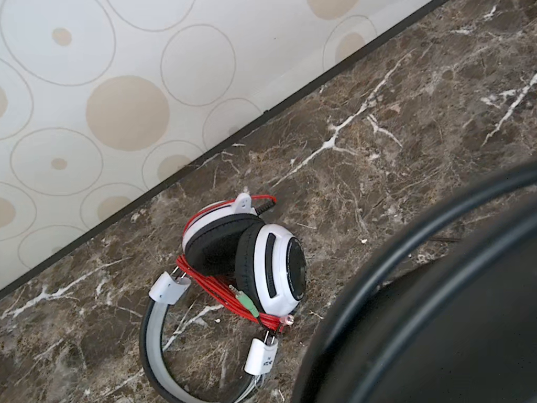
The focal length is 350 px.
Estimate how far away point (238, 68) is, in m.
0.502
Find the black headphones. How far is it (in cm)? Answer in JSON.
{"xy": [244, 258], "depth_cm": 35.4}
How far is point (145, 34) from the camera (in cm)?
41.1
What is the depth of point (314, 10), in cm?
49.5
